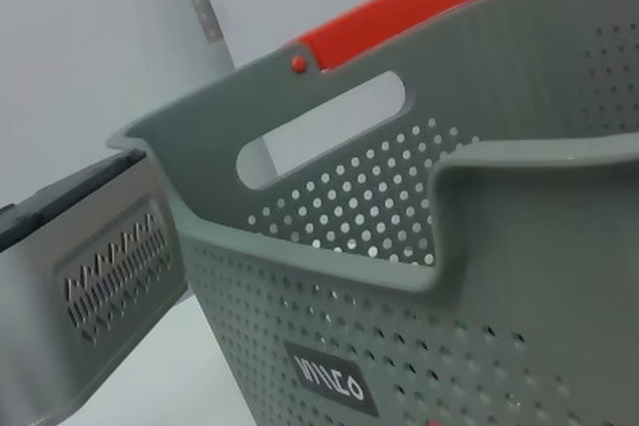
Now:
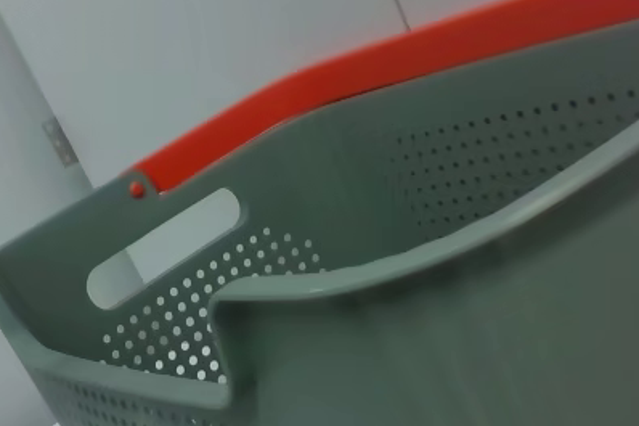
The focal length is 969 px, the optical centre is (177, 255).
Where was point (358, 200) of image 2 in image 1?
[539, 96]
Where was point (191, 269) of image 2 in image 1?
[347, 155]
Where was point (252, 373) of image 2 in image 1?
[465, 254]
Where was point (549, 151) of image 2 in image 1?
out of view
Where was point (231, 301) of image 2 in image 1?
[464, 166]
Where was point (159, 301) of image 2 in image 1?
[309, 186]
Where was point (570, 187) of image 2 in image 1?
out of view
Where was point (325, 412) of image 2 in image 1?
[551, 304]
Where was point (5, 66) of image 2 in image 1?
out of view
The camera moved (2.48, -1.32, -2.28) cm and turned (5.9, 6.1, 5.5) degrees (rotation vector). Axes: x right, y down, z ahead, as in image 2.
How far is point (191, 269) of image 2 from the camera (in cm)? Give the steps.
Match in image 1: (347, 155)
Lens distortion: small
Corrected for the turn = (347, 155) rotated by (-5.9, -6.1, -5.5) degrees = (236, 245)
Shift in x = 236 − 191 = 45 px
Pixels from centre = 236 − 177 = 59 px
Depth = (focal length × move right − pixels from centre × move ahead) ÷ shift = (969 × 2.48 − 59 × (-2.28)) ÷ 45 = (2403.12 − (-134.52)) ÷ 45 = 2537.64 ÷ 45 = 56.4 cm
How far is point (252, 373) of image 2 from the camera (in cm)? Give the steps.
Match in image 1: (465, 254)
Lens distortion: small
Corrected for the turn = (465, 254) rotated by (-5.9, -6.1, -5.5) degrees = (360, 331)
Shift in x = 360 − 252 = 108 px
Pixels from centre = 360 − 177 = 183 px
Depth = (focal length × move right − pixels from centre × move ahead) ÷ shift = (969 × 2.48 − 183 × (-2.28)) ÷ 108 = (2403.12 − (-417.24)) ÷ 108 = 2820.36 ÷ 108 = 26.1 cm
